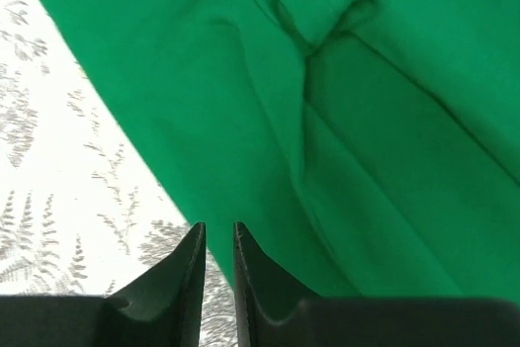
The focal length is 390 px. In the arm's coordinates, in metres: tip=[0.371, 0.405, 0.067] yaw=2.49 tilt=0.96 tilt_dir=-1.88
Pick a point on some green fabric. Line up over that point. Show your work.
Green fabric: at (330, 94)
Going straight down, the gripper lands at: (255, 221)
Gap right in the image ≈ 0.036 m
Gap up in the image ≈ 0.057 m
Image right, in the arm's axes = (cos(yaw), sin(yaw)) = (cos(2.49), sin(2.49)) = (-0.795, 0.606)
Image up, in the arm's axes = (-sin(yaw), cos(yaw)) = (-0.606, -0.795)
Move = gap right × image right + gap up × image up = 0.036 × (-0.795, 0.606) + 0.057 × (-0.606, -0.795) = (-0.063, -0.023) m
Target = tip + move = (0.371, 0.405) + (-0.063, -0.023) = (0.308, 0.382) m
Length of the move = √((-0.063)² + (-0.023)²) = 0.067 m
Lined up already (within 0.02 m)? 0.067 ≥ 0.02, so no
